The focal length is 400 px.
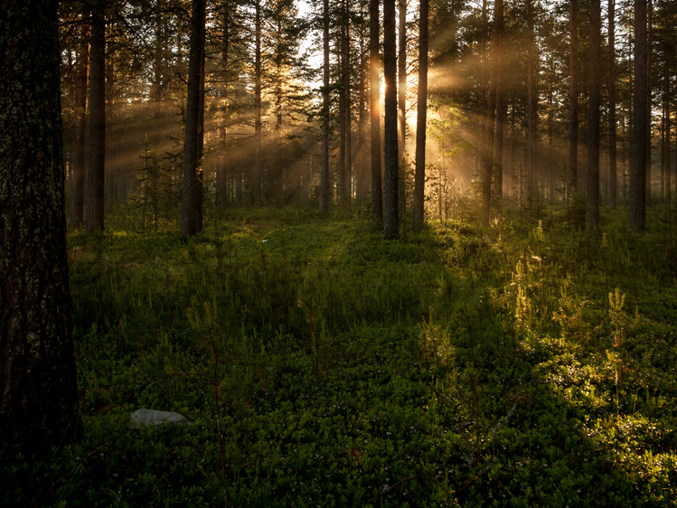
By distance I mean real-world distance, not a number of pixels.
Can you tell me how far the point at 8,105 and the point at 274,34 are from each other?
2147 centimetres

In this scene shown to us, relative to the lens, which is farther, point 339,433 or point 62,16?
point 62,16

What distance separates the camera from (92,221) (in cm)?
1352

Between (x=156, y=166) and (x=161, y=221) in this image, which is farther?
(x=161, y=221)

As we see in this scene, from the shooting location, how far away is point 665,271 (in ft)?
24.6

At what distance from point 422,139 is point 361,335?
414 inches

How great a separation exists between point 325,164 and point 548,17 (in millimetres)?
13217

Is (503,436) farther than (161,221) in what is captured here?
No

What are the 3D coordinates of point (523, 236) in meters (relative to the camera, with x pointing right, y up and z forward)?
(6.08, 0.58, 12.58)

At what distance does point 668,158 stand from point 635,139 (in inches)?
1033

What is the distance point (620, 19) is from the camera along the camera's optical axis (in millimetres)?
19911

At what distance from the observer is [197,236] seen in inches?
502

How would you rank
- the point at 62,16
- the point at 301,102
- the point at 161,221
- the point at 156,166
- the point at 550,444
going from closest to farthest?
the point at 550,444 < the point at 62,16 < the point at 156,166 < the point at 161,221 < the point at 301,102

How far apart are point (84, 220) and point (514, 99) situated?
1108 inches

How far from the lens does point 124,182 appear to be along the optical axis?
53.2m

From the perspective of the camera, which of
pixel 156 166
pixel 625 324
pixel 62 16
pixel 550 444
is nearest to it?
pixel 550 444

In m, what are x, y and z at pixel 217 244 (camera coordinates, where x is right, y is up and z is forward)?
(-1.67, 0.13, 5.81)

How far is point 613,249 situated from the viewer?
890cm

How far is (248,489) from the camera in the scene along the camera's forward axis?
2792mm

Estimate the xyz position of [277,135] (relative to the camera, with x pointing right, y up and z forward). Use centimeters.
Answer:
(-469, 934, 3212)

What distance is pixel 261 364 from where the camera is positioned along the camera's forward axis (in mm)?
4186

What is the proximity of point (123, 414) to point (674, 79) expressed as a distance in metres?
37.3

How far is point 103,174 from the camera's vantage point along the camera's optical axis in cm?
1354
